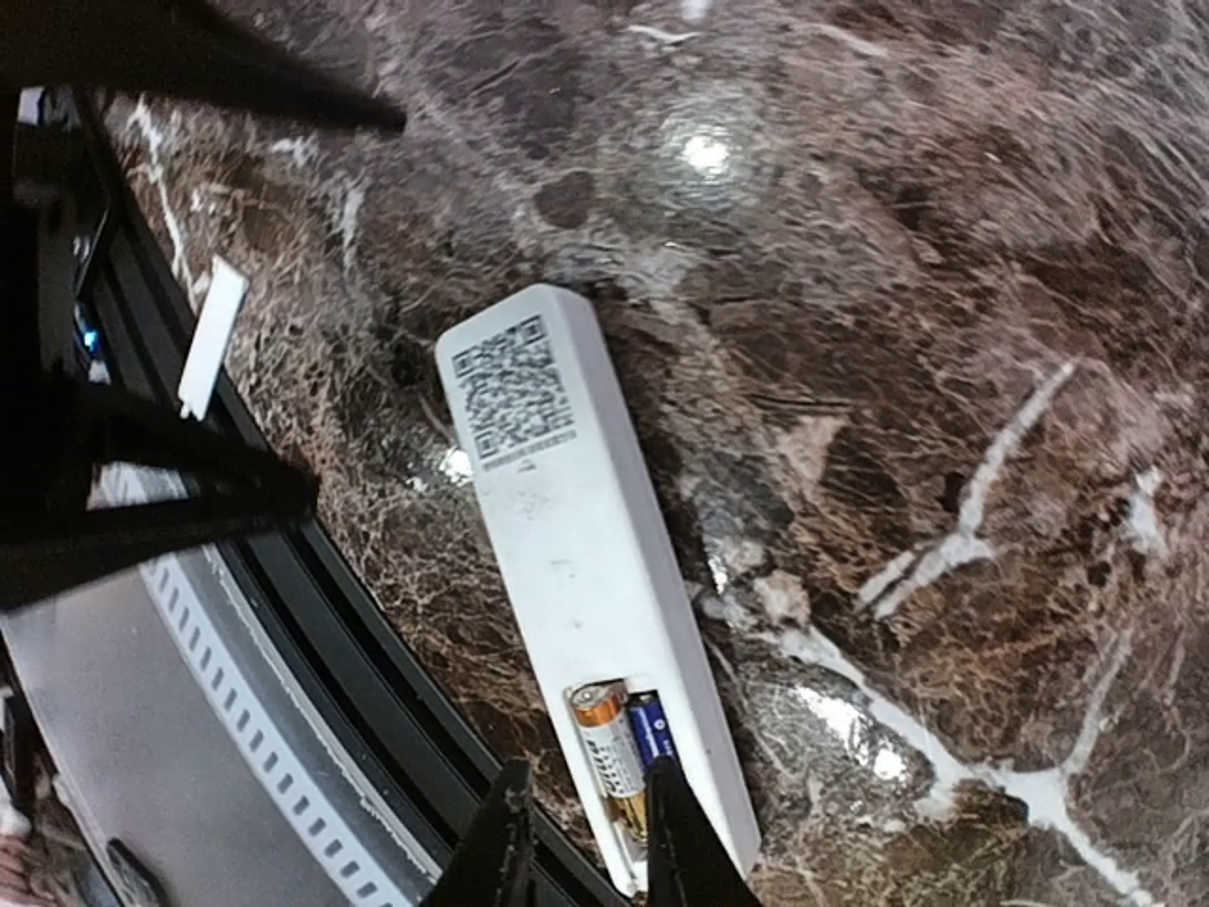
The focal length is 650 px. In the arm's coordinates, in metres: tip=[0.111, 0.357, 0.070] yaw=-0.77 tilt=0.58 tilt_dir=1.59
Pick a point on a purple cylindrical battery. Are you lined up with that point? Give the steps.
Purple cylindrical battery: pixel (648, 718)
Where the gripper would land: (670, 690)
Gap right in the picture ≈ -0.005 m
Gap up in the picture ≈ -0.008 m
Picture right, in the arm's axes = (cos(yaw), sin(yaw)) = (cos(-0.77), sin(-0.77)) = (0.718, -0.696)
Picture up, in the arm's axes = (-sin(yaw), cos(yaw)) = (0.696, 0.718)
Move = gap right · picture right + gap up · picture up = -0.005 · (0.718, -0.696) + (-0.008) · (0.696, 0.718) = (-0.009, -0.002) m
New position = tip + move = (0.111, 0.357) + (-0.009, -0.002) = (0.102, 0.355) m
Length of the move = √((-0.009)² + (-0.002)²) = 0.009 m
Lined up (within 0.02 m)? 0.009 < 0.02, so yes
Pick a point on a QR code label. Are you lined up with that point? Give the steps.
QR code label: pixel (518, 407)
Where the gripper would land: (670, 690)
Gap right in the picture ≈ -0.035 m
Gap up in the picture ≈ 0.061 m
Picture right, in the arm's axes = (cos(yaw), sin(yaw)) = (cos(-0.77), sin(-0.77)) = (0.718, -0.696)
Picture up, in the arm's axes = (-sin(yaw), cos(yaw)) = (0.696, 0.718)
Move = gap right · picture right + gap up · picture up = -0.035 · (0.718, -0.696) + 0.061 · (0.696, 0.718) = (0.017, 0.068) m
New position = tip + move = (0.111, 0.357) + (0.017, 0.068) = (0.128, 0.425) m
Length of the move = √(0.017² + 0.068²) = 0.070 m
Lined up (within 0.02 m)? 0.070 ≥ 0.02, so no
